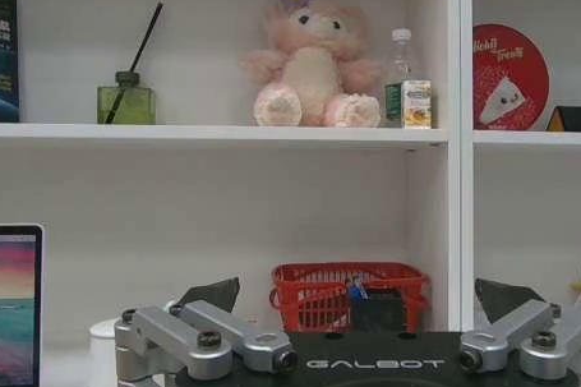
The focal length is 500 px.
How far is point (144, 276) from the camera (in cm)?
88.4
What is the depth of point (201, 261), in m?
0.895
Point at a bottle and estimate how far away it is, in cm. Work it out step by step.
Location: (137, 106)
Opposite edges: (97, 98), (155, 98)
Size in the image = 155 − 97 = 58 px
Actual size ≈ 9.6 cm
Depth = focal length × actual size / size in the image = 500 × 9.6 / 58 = 82.8 cm
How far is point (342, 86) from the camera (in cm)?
84.0
